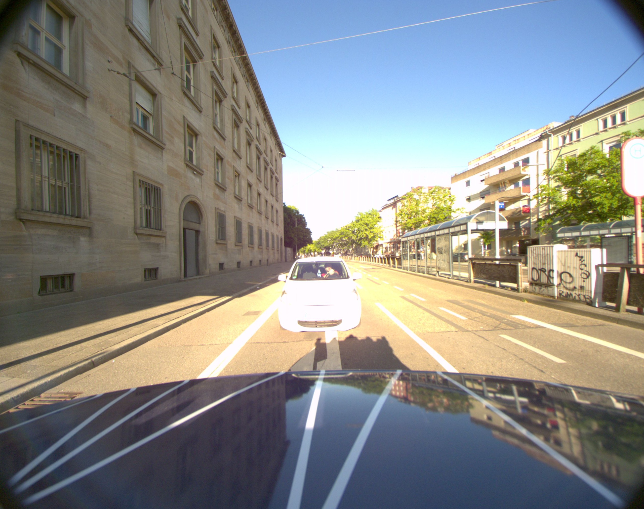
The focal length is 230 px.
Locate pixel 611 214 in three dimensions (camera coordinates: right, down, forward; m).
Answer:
(25.41, -3.78, 19.96)

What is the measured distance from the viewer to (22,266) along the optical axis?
5587 millimetres

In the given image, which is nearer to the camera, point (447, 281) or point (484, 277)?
point (484, 277)

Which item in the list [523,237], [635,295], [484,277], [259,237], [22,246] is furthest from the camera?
[523,237]

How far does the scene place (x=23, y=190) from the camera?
5.60m

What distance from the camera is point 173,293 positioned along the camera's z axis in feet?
30.5

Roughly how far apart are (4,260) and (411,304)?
10425 mm

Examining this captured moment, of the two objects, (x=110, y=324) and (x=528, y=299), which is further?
(x=528, y=299)

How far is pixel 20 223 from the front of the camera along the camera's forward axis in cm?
547

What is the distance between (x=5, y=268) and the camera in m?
5.28

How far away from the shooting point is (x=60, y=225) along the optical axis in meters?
6.32

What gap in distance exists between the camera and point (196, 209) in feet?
44.5

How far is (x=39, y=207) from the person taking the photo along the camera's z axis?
6161mm

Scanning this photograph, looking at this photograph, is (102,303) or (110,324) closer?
(110,324)

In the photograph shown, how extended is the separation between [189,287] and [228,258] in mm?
6913

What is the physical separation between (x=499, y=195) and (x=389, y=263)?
24.0 metres

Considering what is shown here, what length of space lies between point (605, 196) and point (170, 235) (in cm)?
3150

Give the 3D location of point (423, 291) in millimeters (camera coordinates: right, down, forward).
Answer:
(4037, 1398, 9141)

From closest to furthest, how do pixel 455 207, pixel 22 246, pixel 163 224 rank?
pixel 22 246, pixel 163 224, pixel 455 207

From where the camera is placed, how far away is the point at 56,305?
20.6 feet

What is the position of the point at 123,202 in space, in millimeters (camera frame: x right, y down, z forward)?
(-7448, -2037, 8451)

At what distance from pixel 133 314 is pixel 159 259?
4.78m

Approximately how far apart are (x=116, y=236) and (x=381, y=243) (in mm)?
68320
